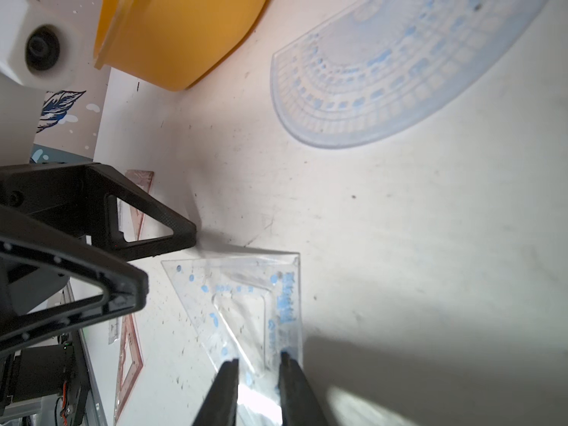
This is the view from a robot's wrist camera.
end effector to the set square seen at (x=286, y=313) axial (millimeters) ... 17
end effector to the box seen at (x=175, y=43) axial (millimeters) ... 124
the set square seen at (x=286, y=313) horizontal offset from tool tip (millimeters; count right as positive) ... 12
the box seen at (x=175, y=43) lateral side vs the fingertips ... left
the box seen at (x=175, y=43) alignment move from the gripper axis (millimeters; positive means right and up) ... [-51, 111]
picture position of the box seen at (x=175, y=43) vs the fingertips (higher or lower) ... higher
